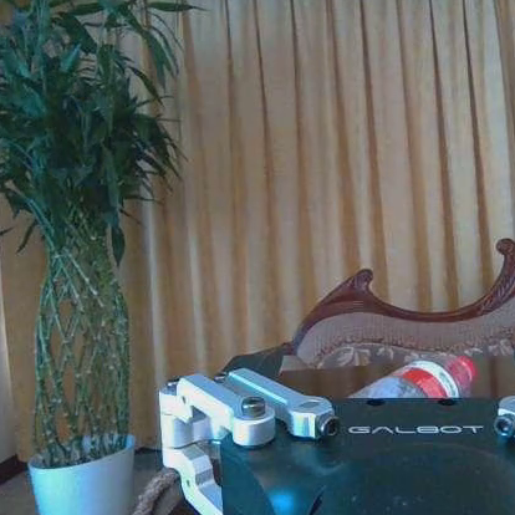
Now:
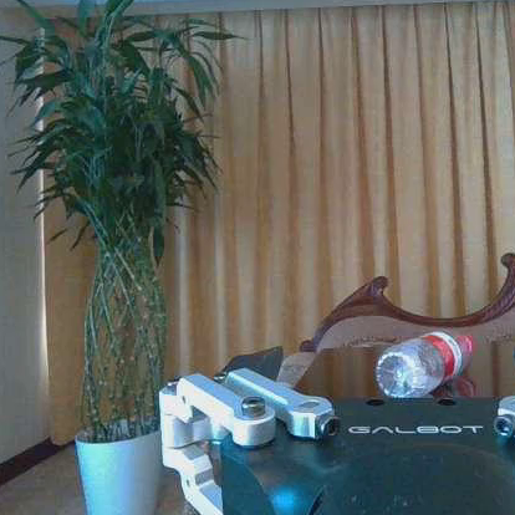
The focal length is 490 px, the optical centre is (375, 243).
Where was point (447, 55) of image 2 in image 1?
[430, 25]
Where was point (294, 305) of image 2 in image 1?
[274, 302]
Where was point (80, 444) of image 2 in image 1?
[33, 470]
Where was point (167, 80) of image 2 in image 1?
[118, 58]
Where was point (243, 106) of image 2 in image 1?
[210, 88]
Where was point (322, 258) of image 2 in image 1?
[303, 250]
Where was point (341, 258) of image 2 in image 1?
[323, 249]
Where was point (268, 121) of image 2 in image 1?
[238, 103]
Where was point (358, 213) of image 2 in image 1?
[340, 200]
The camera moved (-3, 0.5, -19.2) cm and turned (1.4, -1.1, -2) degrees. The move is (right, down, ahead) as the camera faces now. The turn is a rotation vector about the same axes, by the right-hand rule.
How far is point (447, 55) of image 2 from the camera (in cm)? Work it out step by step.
Same point in image 1: (430, 25)
Lens distortion: small
Without the rotation = (430, 25) rotated by (-1.4, 1.1, 2) degrees = (446, 41)
Parallax in y = 41 − 55 = -14 px
Pixels from centre = 41 − 243 = -202 px
Depth = (focal length × move down − pixels from centre × move ahead) / parallax = (490 × 0.5 − (-202) × (-19.2)) / (-14) = (245 − 3878.4) / (-14) = -3633.4 / (-14) = 259.5 cm
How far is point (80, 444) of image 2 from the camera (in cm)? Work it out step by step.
Same point in image 1: (33, 470)
Lens distortion: small
Without the rotation = (33, 470) rotated by (-1.4, 1.1, 2) degrees = (35, 470)
Parallax in x = 35 − 80 = -45 px
Pixels from centre = 35 − 375 = -340 px
Depth = (focal length × move right − pixels from centre × move ahead) / parallax = (490 × (-3) − (-340) × (-19.2)) / (-45) = (-1470 − 6528) / (-45) = -7998 / (-45) = 177.7 cm
